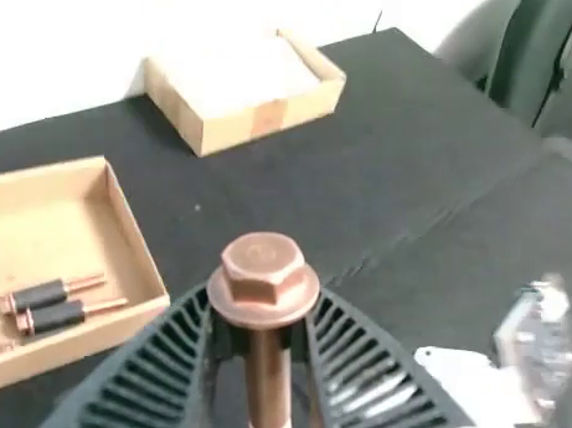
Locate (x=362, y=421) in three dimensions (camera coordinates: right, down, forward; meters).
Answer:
(0.012, 0.032, 0.087)

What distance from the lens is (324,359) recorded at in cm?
10.0

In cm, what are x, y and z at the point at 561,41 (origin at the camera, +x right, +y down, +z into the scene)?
(48.6, -30.4, 97.7)

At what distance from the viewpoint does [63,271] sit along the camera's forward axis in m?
0.489

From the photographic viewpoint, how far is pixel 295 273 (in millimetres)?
115

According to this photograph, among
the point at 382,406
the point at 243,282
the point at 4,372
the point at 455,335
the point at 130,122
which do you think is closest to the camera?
the point at 382,406

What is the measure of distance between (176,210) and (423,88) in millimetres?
453

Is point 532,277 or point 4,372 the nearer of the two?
point 4,372

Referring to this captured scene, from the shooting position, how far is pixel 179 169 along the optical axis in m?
0.607

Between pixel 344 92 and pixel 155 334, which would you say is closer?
pixel 155 334

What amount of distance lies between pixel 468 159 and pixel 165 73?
0.395 m

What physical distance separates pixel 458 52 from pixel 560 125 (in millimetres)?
257

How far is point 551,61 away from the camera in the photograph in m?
0.989

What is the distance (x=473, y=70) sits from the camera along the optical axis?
1.082m

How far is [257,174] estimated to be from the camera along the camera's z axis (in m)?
0.628

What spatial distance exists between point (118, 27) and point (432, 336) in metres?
0.450

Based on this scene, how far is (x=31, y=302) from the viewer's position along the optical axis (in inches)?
17.75

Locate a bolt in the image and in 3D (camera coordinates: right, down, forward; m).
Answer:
(263, 279), at (-0.004, 0.013, 0.112)
